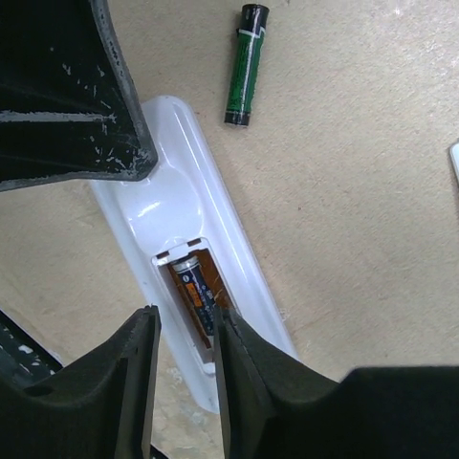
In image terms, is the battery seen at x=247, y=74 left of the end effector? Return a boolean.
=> false
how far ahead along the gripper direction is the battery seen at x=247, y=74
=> 65 mm
